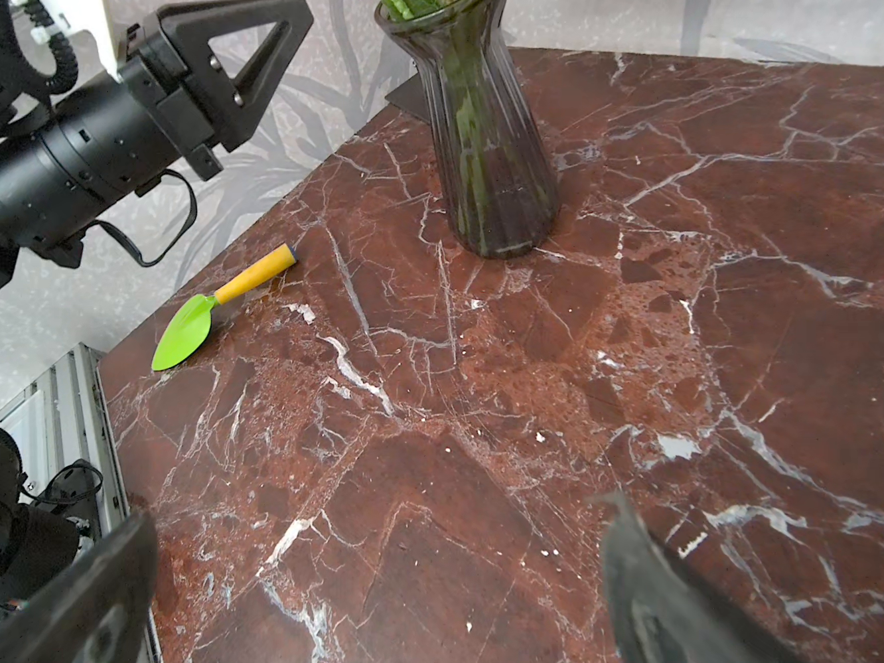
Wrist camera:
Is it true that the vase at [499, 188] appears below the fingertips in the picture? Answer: No.
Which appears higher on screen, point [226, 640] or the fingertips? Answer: The fingertips.
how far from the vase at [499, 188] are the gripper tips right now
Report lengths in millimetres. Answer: 320 mm.
